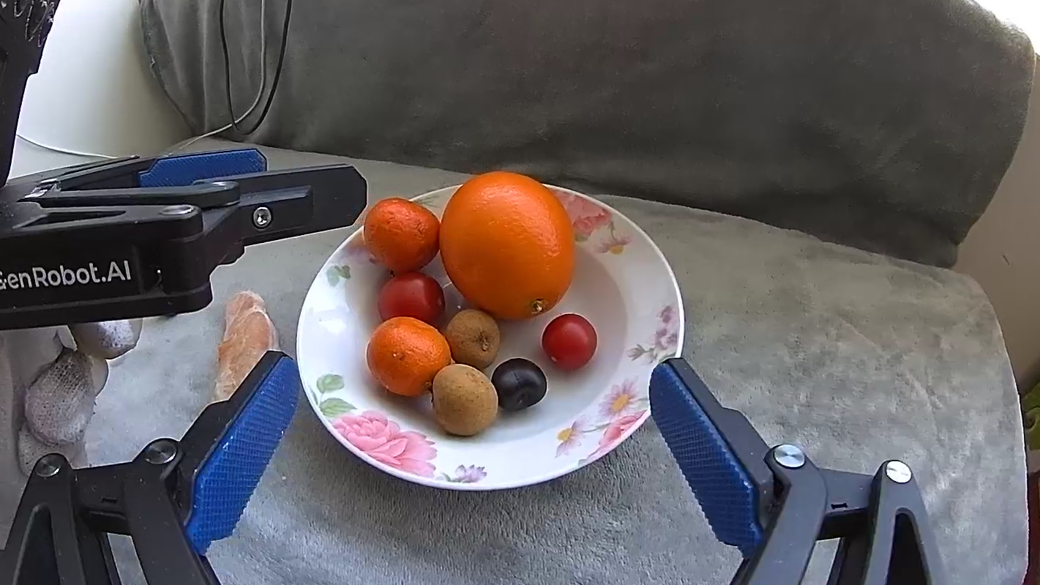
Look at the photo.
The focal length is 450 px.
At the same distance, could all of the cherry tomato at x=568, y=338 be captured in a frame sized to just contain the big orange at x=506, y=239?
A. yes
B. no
A
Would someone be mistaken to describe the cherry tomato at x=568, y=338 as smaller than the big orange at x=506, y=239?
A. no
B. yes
A
